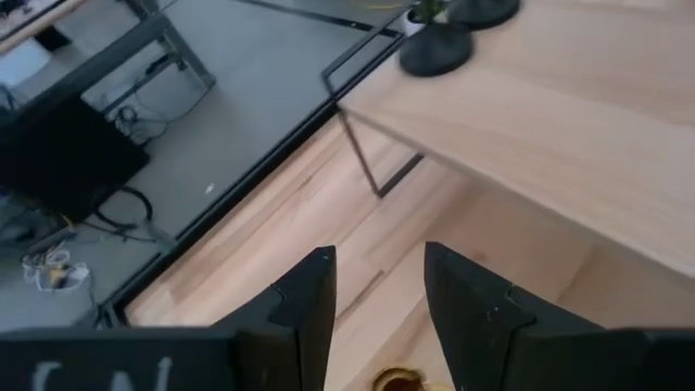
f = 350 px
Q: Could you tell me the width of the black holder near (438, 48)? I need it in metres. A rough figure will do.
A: I'd put it at 0.06m.
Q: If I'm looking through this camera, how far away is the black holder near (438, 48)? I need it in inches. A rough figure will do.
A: Close to 12in.
